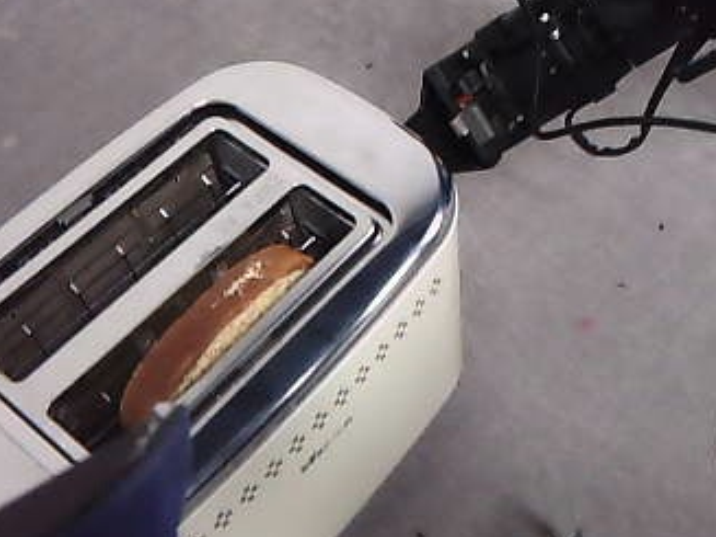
Is the bread less than 47 centimetres from the gripper's fingertips? -> yes
